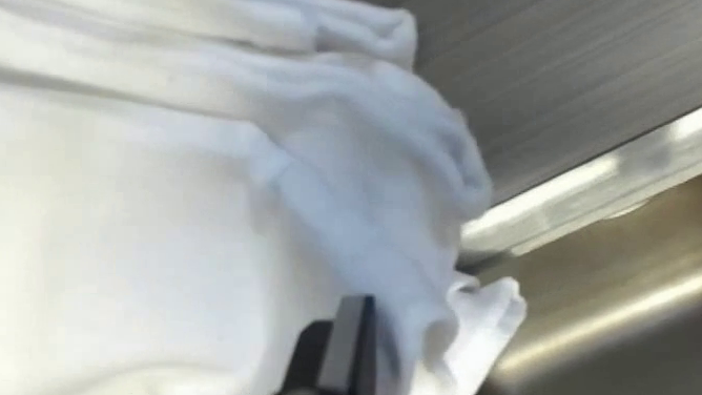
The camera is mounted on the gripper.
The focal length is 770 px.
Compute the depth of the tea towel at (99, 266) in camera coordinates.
I'd say 186 mm.
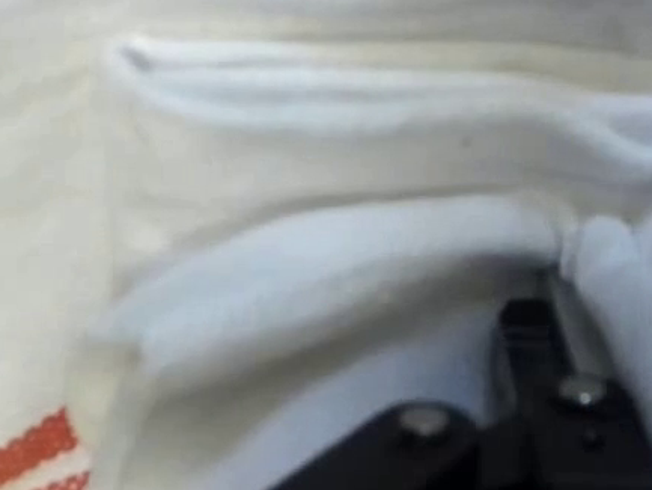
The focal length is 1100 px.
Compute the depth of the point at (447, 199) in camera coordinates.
I'd say 152 mm.
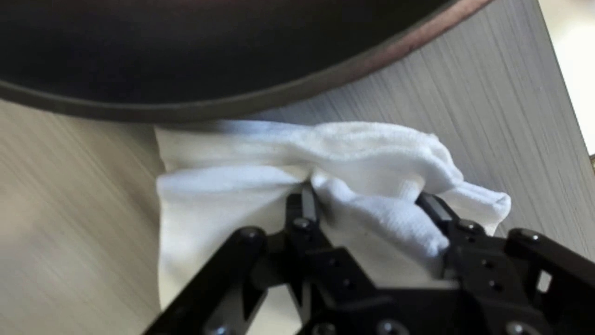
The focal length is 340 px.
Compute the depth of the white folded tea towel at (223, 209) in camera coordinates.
I'd say 162 mm.
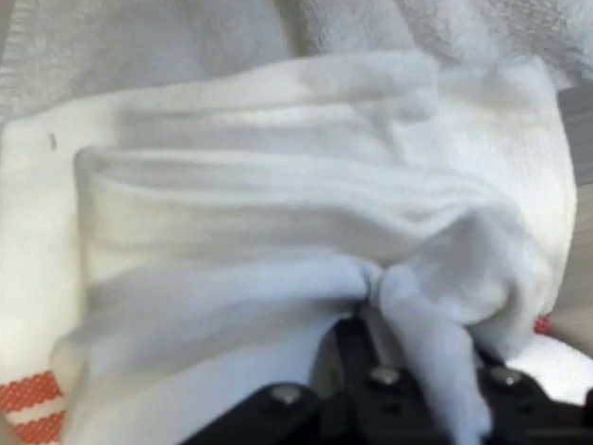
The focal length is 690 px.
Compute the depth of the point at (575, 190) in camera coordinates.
I'd say 162 mm.
